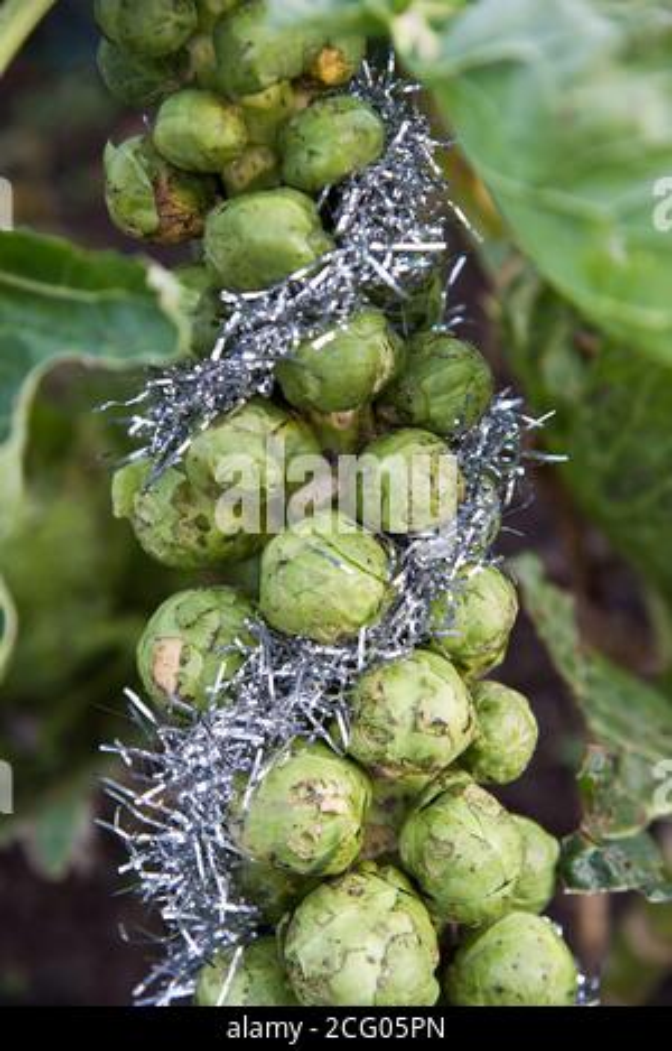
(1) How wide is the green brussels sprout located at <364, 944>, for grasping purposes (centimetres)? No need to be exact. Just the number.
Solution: 3
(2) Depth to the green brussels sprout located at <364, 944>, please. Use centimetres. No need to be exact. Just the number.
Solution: 53
